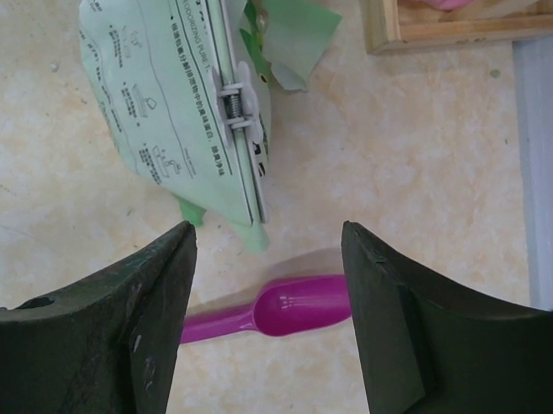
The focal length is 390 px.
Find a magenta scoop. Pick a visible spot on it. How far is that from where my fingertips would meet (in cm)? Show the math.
Where the fingertips would meet: at (270, 232), depth: about 14.9 cm
Magenta scoop: at (298, 304), depth: about 42.5 cm
Ahead = object depth - fingertip depth = 42.5 - 14.9 = 27.6 cm
Right of the fingertips: about 2.4 cm
Down from the fingertips: about 11.7 cm
Distance = sqrt(ahead^2 + right^2 + down^2) = sqrt(27.6^2 + 2.4^2 + 11.7^2) = 30.1 cm
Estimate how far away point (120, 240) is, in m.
0.409
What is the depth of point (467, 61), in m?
0.476
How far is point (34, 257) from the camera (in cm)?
39.3
